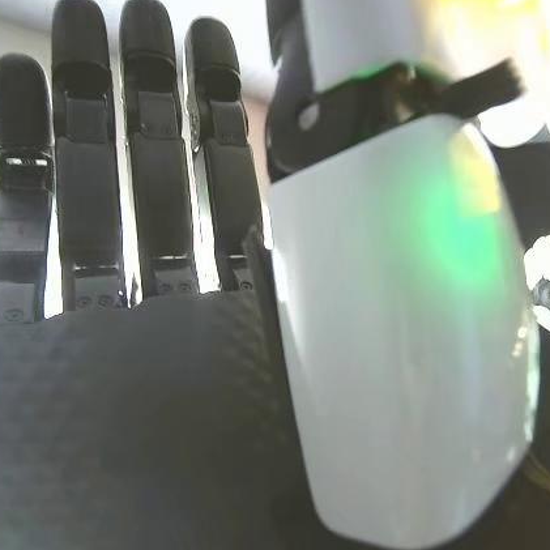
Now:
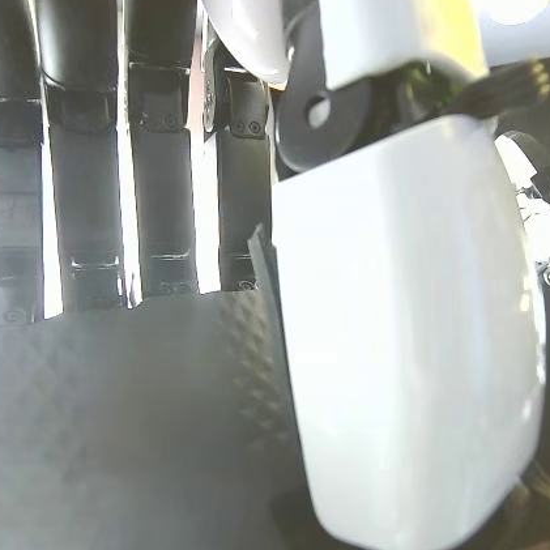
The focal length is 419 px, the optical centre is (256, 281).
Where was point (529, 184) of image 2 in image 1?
out of view
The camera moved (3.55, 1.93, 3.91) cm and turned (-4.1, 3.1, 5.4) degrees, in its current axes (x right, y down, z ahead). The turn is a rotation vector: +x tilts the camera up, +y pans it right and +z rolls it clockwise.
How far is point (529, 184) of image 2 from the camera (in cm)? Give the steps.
Same point in image 1: out of view, so can't triangulate
Depth ≈ 23.7 cm
